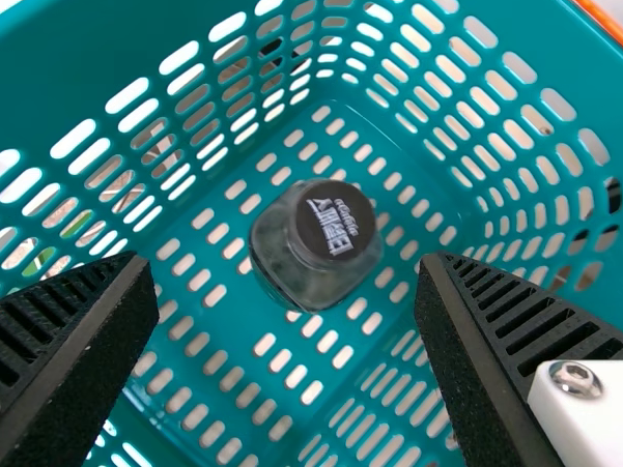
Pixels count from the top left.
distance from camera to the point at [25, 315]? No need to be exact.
86 mm
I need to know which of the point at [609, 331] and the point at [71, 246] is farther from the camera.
the point at [71, 246]
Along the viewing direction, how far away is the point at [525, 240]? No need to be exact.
287 mm
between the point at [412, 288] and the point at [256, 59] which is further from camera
the point at [412, 288]
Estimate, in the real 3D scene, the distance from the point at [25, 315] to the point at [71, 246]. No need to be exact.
186 mm
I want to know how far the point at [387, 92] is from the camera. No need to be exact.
345 mm
